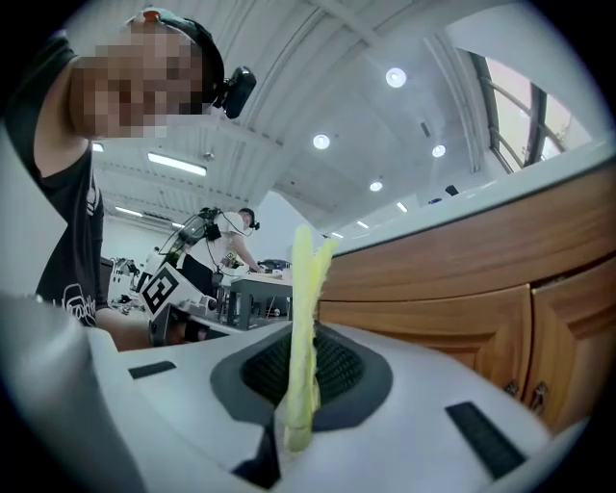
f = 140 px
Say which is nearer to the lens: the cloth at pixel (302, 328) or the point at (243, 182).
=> The cloth at pixel (302, 328).
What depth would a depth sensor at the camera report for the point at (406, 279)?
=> 13.7 cm.
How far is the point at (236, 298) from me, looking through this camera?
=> 128.2 cm.
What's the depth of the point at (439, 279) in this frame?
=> 10.9 cm.
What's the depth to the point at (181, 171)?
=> 234.6 cm.
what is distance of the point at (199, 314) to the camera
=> 16.4 cm.
